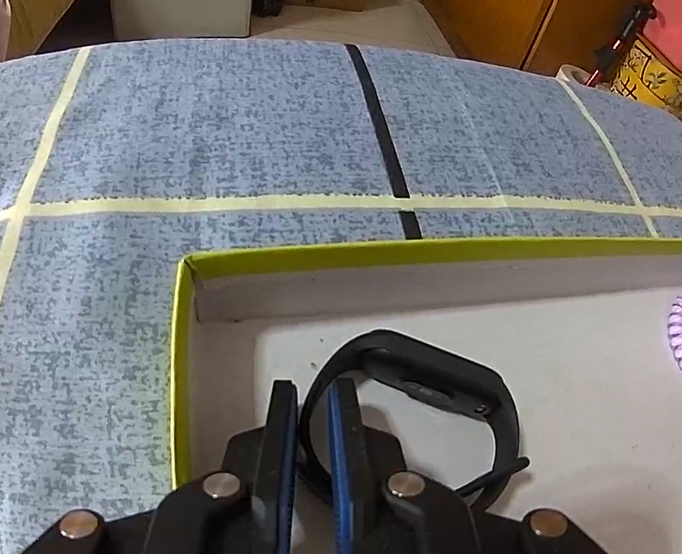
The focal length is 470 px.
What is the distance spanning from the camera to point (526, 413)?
0.145 m

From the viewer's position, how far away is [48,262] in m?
0.142

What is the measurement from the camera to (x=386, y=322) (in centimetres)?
15.5

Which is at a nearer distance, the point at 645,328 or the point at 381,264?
the point at 381,264

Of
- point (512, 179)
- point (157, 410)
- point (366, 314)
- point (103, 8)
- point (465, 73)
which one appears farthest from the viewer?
point (103, 8)

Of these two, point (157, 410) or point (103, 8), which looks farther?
point (103, 8)

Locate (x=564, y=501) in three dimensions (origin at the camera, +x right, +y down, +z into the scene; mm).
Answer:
(76, 74, 129)

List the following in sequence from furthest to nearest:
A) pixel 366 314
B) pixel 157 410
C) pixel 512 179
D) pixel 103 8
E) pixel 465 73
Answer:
pixel 103 8, pixel 465 73, pixel 512 179, pixel 366 314, pixel 157 410

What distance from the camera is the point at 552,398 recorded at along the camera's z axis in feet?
0.491

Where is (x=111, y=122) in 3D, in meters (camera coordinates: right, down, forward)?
(-0.104, -0.071, 0.186)

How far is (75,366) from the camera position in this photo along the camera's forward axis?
0.125 m

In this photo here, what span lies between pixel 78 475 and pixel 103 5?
4.515ft

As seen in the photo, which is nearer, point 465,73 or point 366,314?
point 366,314

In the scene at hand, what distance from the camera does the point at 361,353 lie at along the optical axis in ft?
0.437

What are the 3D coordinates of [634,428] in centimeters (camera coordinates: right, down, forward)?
(11.5, 5.8, 14.8)

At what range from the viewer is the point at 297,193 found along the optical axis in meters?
0.181

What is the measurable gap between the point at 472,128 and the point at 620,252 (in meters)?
0.103

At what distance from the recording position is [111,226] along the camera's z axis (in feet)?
0.509

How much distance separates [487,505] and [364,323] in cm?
7.1

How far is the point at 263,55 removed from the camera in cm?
23.2

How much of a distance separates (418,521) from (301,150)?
0.162m

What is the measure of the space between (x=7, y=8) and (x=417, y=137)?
0.723 meters

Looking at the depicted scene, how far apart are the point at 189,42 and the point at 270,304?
0.586 feet
